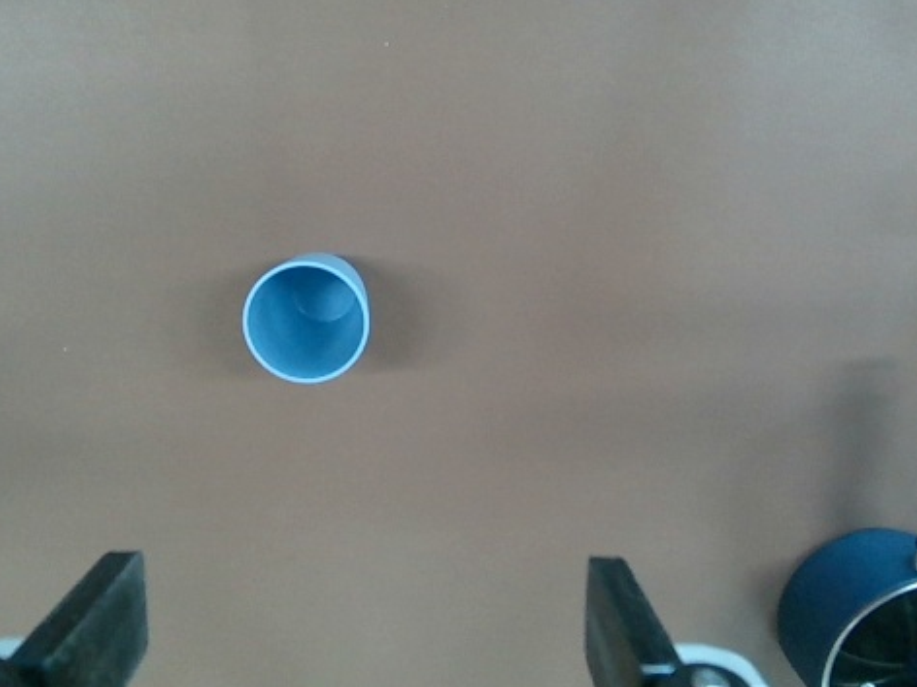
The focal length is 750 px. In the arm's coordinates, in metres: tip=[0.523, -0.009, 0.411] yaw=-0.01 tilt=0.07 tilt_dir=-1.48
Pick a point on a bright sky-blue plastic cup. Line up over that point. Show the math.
Bright sky-blue plastic cup: pixel (307, 309)
Going straight down, the gripper lands at: (399, 282)
Gap right in the image: about -0.069 m
Gap up in the image: about -0.020 m
Image right, in the arm's axes = (cos(yaw), sin(yaw)) = (cos(-0.01), sin(-0.01)) = (1.000, -0.010)
Image up, in the arm's axes = (-sin(yaw), cos(yaw)) = (0.010, 1.000)
Move = gap right * image right + gap up * image up = -0.069 * (1.000, -0.010) + (-0.020) * (0.010, 1.000) = (-0.069, -0.019) m
Goal = tip + move = (0.523, -0.009) + (-0.069, -0.019) = (0.454, -0.028) m
Length of the move = sqrt((-0.069)^2 + (-0.019)^2) = 0.072 m
Lined up already (within 0.02 m)? 0.072 >= 0.02, so no
